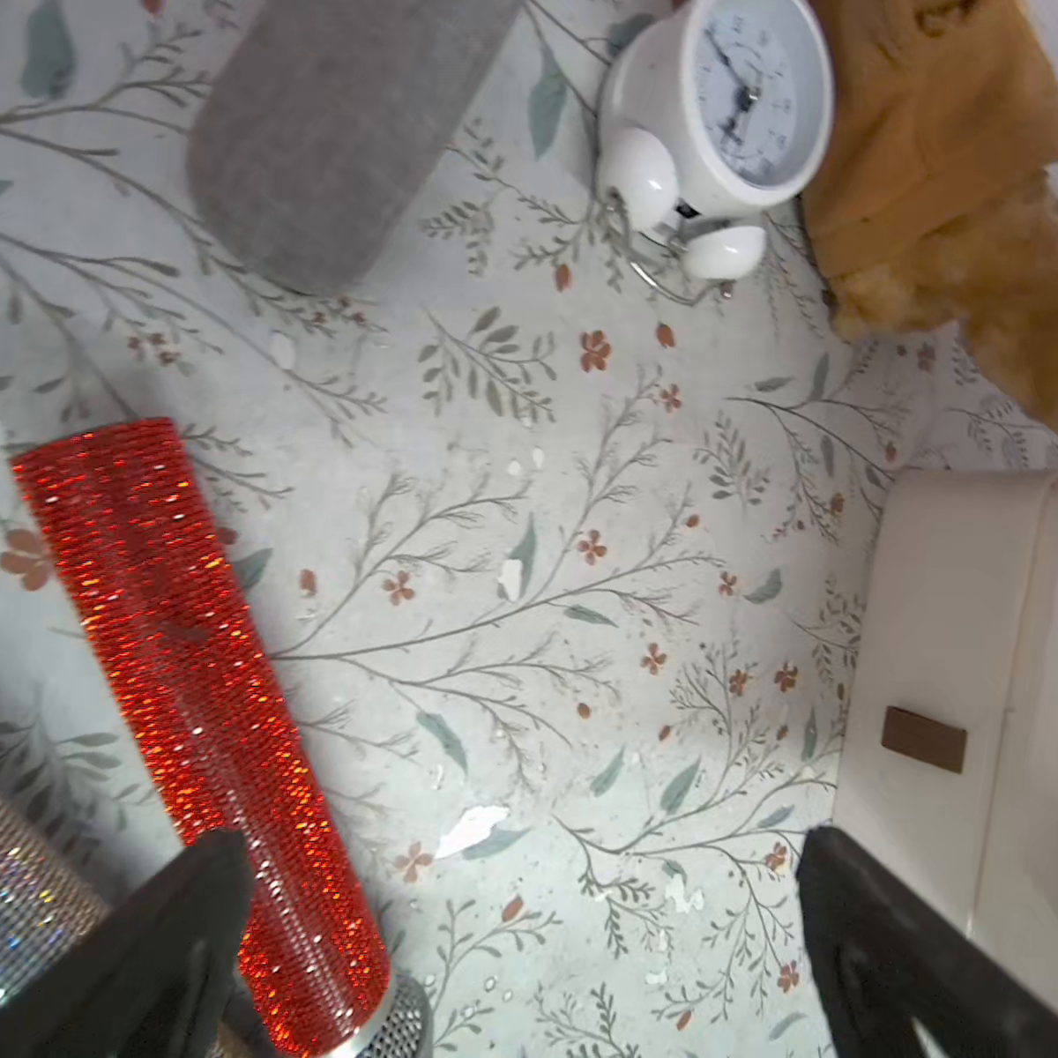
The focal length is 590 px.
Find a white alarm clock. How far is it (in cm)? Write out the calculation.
Pixel: (716, 93)
Endpoints: (599, 134), (827, 143)
Size in pixels = √((827 - 599)² + (143 - 134)²) = 228 px
True size ≈ 8.6 cm
Depth = focal length × true size / size in pixels = 590 × 8.6 / 228 = 22.3 cm
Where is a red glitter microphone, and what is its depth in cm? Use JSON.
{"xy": [111, 482], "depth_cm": 16.6}
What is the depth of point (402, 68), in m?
0.175
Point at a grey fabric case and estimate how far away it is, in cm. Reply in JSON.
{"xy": [346, 85], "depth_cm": 16.9}
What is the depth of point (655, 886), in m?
0.287
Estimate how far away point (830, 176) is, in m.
0.253
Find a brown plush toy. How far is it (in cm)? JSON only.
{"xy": [945, 236], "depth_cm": 24.2}
